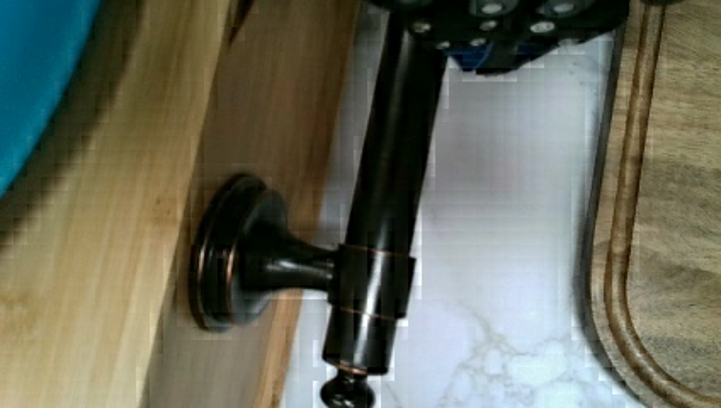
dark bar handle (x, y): x=383, y=211
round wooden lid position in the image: No round wooden lid in this image
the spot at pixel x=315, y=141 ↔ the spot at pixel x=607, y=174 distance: 12.6 cm
